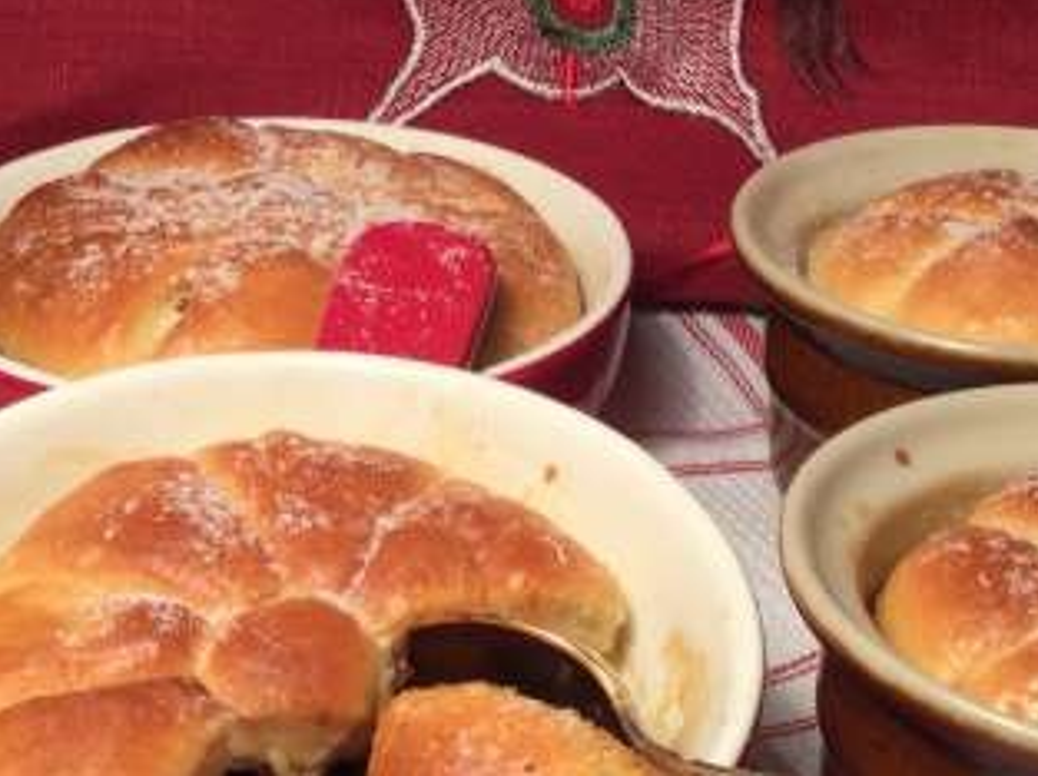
Relative to the camera, the golden brown bun at 237,247 sits at a depth of 0.67 metres.
Relative to the camera, the red spatula sits at a depth of 0.65 metres.
Relative to the camera, the round baking dish at 913,359 sits at a depth of 0.64 metres.
Relative to the camera, the surface at 870,154 sits at a depth of 0.72 metres.
Relative to the camera, the surface at 495,31 sits at a depth of 0.75 metres.
